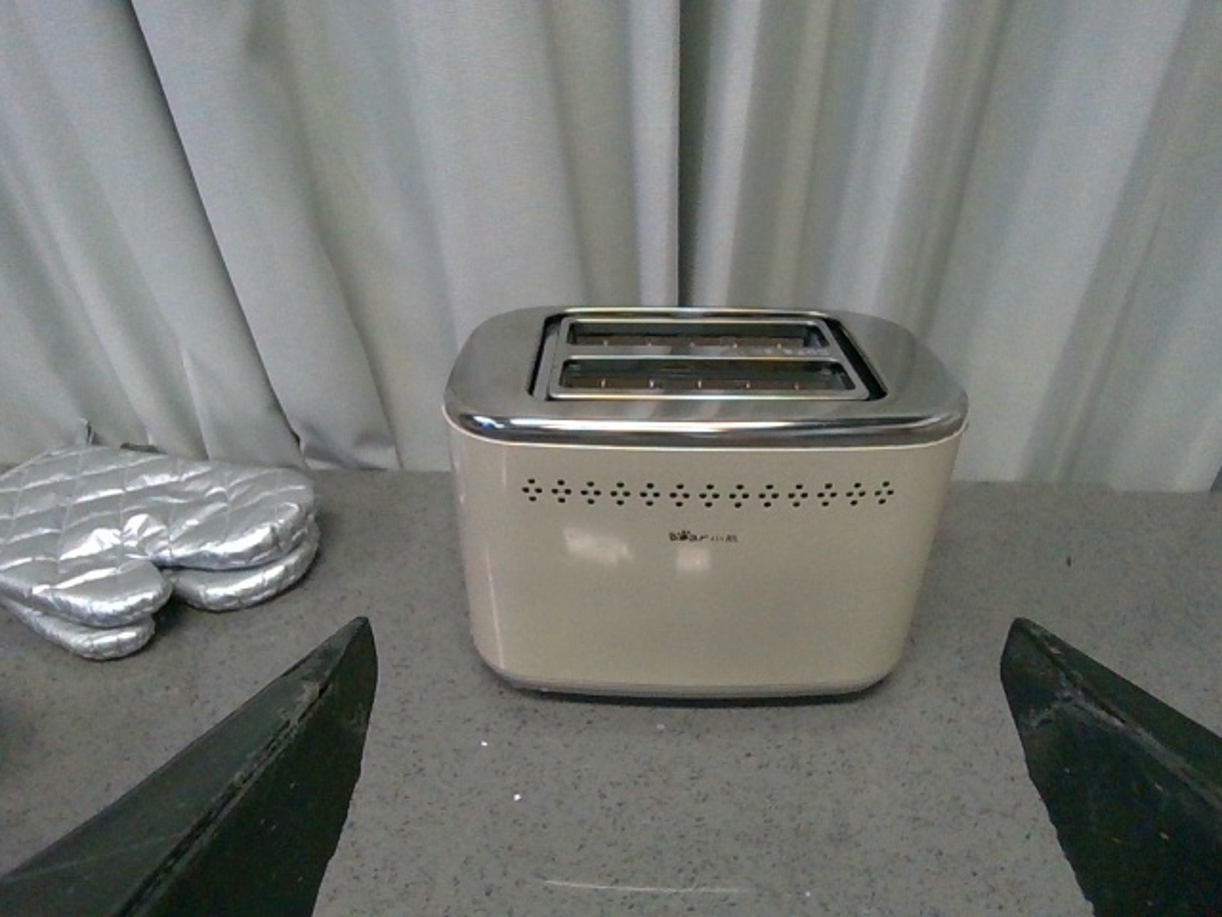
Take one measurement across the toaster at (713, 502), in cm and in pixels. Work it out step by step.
True size ≈ 23.0 cm
Edges: (457, 502), (942, 502)
Size in pixels = 942 - 457 = 485 px
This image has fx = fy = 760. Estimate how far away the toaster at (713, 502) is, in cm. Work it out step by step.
Distance from the camera = focal length · true size / size in pixels = 760 · 23.0 / 485 = 36.0 cm
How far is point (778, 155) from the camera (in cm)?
55.0
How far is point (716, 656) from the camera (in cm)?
39.5
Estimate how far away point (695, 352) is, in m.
0.407
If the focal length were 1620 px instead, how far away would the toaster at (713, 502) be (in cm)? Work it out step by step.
Distance from the camera = focal length · true size / size in pixels = 1620 · 23.0 / 485 = 76.8 cm
